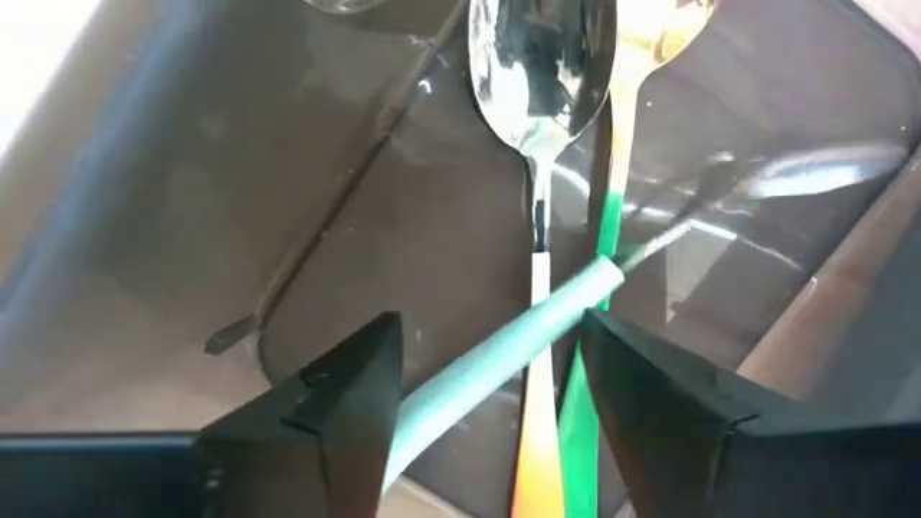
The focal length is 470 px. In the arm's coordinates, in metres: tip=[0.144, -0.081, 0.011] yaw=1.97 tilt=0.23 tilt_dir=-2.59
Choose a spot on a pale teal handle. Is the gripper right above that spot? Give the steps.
Pale teal handle: at (502, 346)
Where the gripper would land: (499, 323)
Gap right in the image ≈ 0.001 m
Gap up in the image ≈ -0.006 m
Image right, in the arm's axes = (cos(yaw), sin(yaw)) = (cos(1.97), sin(1.97)) = (-0.389, 0.921)
Image up, in the arm's axes = (-sin(yaw), cos(yaw)) = (-0.921, -0.389)
Move = gap right × image right + gap up × image up = 0.001 × (-0.389, 0.921) + (-0.006) × (-0.921, -0.389) = (0.005, 0.003) m
Target = tip + move = (0.144, -0.081) + (0.005, 0.003) = (0.149, -0.078) m
Length of the move = √(0.005² + 0.003²) = 0.006 m
Lined up (within 0.02 m)? 0.006 < 0.02, so yes
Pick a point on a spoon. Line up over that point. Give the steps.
Spoon: at (540, 65)
Where the gripper would land: (499, 323)
Gap right in the image ≈ 0.009 m
Gap up in the image ≈ 0.062 m
Image right, in the arm's axes = (cos(yaw), sin(yaw)) = (cos(1.97), sin(1.97)) = (-0.389, 0.921)
Image up, in the arm's axes = (-sin(yaw), cos(yaw)) = (-0.921, -0.389)
Move = gap right × image right + gap up × image up = 0.009 × (-0.389, 0.921) + 0.062 × (-0.921, -0.389) = (-0.061, -0.016) m
Target = tip + move = (0.144, -0.081) + (-0.061, -0.016) = (0.083, -0.097) m
Length of the move = √((-0.061)² + (-0.016)²) = 0.063 m
Lined up already (within 0.02 m)? 0.063 ≥ 0.02, so no
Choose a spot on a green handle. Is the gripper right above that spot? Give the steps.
Green handle: at (579, 429)
Where the gripper would land: (499, 323)
Gap right in the image ≈ 0.024 m
Gap up in the image ≈ -0.034 m
Image right, in the arm's axes = (cos(yaw), sin(yaw)) = (cos(1.97), sin(1.97)) = (-0.389, 0.921)
Image up, in the arm's axes = (-sin(yaw), cos(yaw)) = (-0.921, -0.389)
Move = gap right × image right + gap up × image up = 0.024 × (-0.389, 0.921) + (-0.034) × (-0.921, -0.389) = (0.022, 0.035) m
Target = tip + move = (0.144, -0.081) + (0.022, 0.035) = (0.166, -0.046) m
Length of the move = √(0.022² + 0.035²) = 0.041 m
Lined up (within 0.02 m)? 0.041 ≥ 0.02, so no
